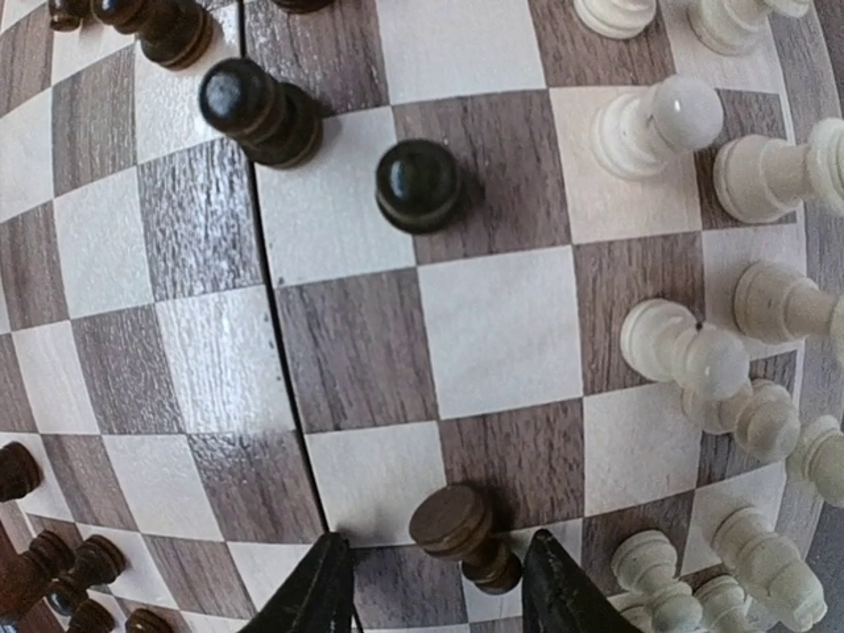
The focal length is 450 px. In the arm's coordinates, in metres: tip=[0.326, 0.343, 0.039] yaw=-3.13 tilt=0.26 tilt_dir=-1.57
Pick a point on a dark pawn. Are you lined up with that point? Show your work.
Dark pawn: at (268, 115)
Spot straight below the gripper: (435, 550)
Error right in the image ~ -0.022 m
Error up in the image ~ 0.087 m
Image right, in the arm's axes = (cos(yaw), sin(yaw)) = (cos(-3.13), sin(-3.13)) = (-1.000, -0.012)
Image up, in the arm's axes = (-sin(yaw), cos(yaw)) = (0.012, -1.000)
Move = error right * image right + error up * image up = -0.022 * (-1.000, -0.012) + 0.087 * (0.012, -1.000) = (0.023, -0.087) m
Target = tip + move = (0.326, 0.343) + (0.023, -0.087) = (0.349, 0.256) m
Distance to move = sqrt(0.023**2 + (-0.087)**2) = 0.090 m
Lined up (within 0.02 m)? 0.090 >= 0.02, so no
